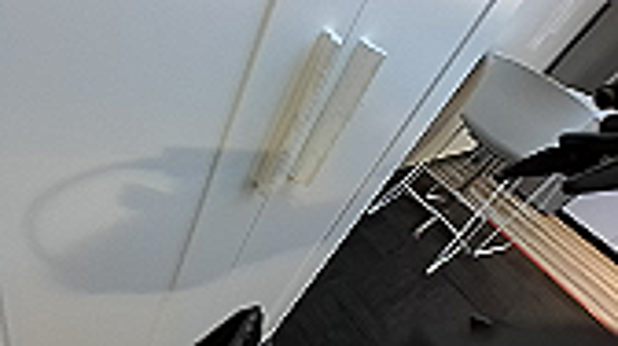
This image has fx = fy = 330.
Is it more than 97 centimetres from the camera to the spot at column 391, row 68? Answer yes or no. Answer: no
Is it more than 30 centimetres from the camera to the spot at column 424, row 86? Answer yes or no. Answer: yes
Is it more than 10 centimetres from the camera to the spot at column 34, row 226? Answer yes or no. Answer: yes
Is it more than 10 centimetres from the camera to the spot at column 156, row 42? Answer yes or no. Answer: yes
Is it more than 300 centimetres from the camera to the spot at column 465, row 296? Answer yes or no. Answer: no
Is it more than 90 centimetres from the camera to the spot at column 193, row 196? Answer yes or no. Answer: no
